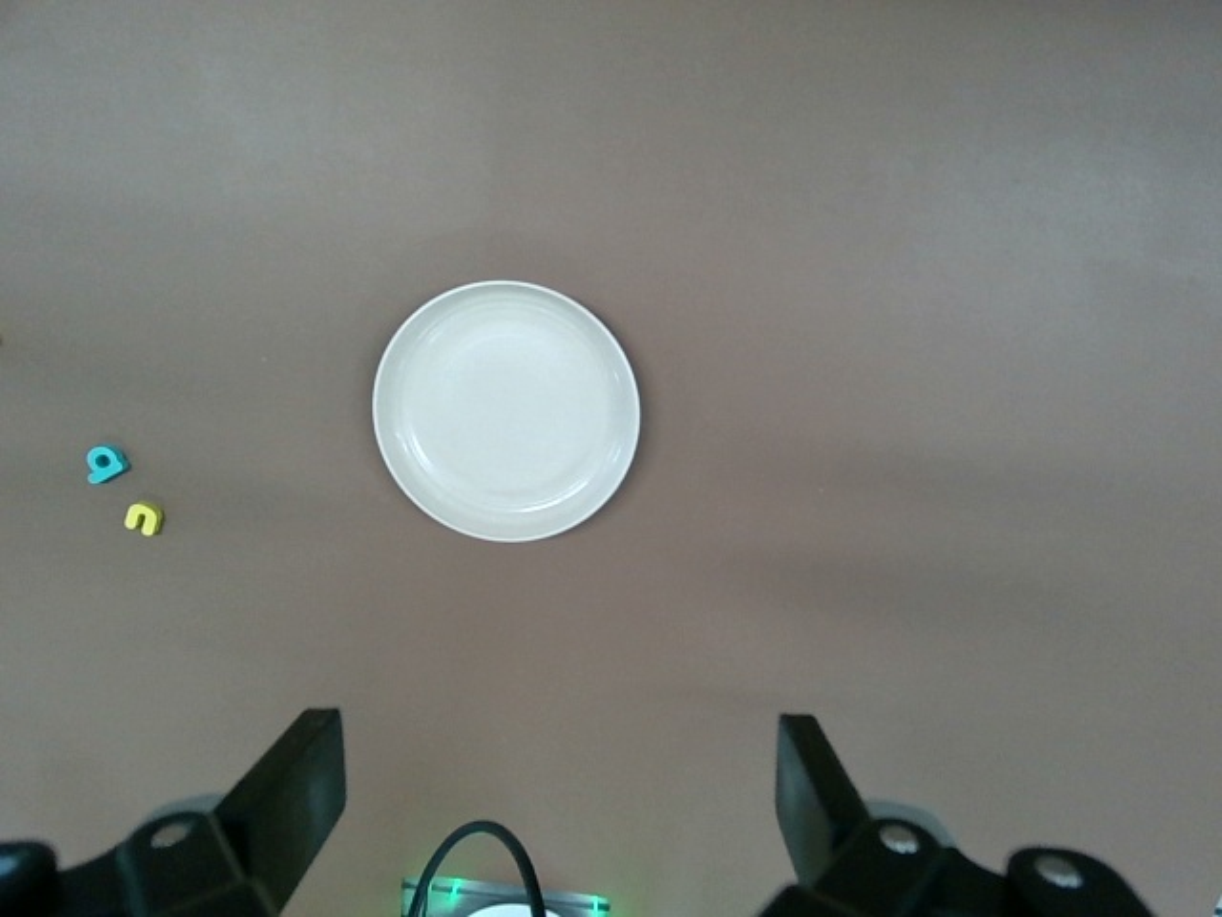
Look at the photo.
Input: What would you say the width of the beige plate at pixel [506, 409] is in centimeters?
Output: 20.1
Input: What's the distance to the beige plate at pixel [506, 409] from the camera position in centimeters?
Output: 57.2
